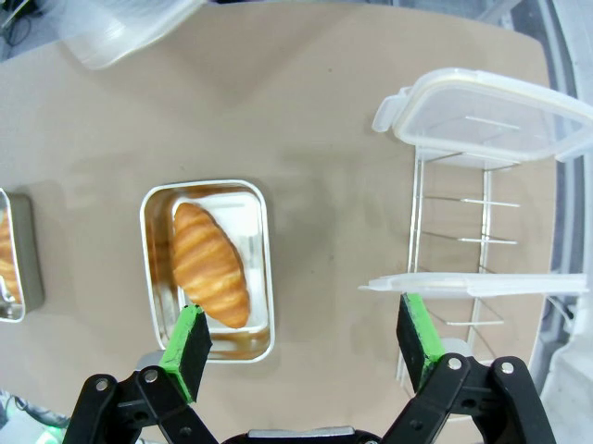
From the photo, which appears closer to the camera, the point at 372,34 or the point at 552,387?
the point at 372,34

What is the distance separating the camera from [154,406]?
7.7 cm

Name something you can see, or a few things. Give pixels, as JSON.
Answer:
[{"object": "clear lids", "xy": [492, 116]}]

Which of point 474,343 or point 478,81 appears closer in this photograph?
point 478,81

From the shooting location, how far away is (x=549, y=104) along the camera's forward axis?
0.19 meters

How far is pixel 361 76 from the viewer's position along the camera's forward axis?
345 millimetres

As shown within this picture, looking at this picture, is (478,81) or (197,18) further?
(197,18)

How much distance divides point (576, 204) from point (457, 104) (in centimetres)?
142.8

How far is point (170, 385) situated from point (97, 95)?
1.326 feet

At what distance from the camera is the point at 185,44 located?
345 millimetres

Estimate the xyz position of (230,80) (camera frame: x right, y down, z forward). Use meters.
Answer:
(-0.074, -0.165, 0.349)

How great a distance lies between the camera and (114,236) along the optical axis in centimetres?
37.1

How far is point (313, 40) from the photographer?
0.34 metres

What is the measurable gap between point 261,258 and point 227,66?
222mm

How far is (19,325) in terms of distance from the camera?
1.287ft

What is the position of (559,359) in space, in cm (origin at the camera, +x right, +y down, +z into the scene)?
(122.1, 61.2, 113.7)

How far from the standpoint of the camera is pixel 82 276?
378 millimetres

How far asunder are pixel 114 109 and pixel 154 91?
58mm
